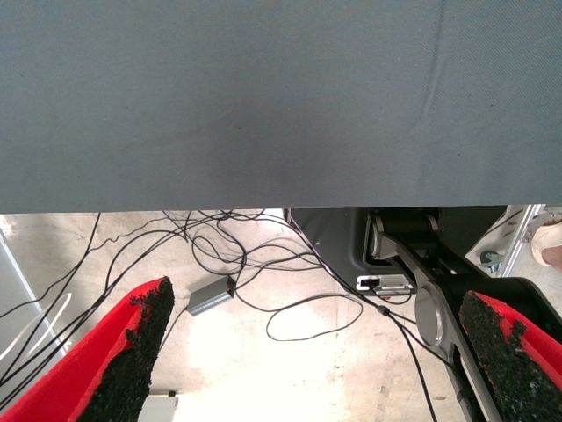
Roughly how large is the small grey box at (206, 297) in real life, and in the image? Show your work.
True size ~ 21.8 cm
Edges: (186, 308), (234, 284)
Size in the image = sqrt((234 - 186)**2 + (308 - 284)**2) = 54 px
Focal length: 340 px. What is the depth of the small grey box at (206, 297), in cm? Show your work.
Depth = focal length * true size / size in the image = 340 * 21.8 / 54 = 137.3 cm
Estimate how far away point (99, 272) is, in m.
1.38
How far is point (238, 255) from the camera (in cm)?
134.8
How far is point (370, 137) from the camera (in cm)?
23.8
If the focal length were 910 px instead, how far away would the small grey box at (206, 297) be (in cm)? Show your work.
Depth = focal length * true size / size in the image = 910 * 21.8 / 54 = 367.4 cm
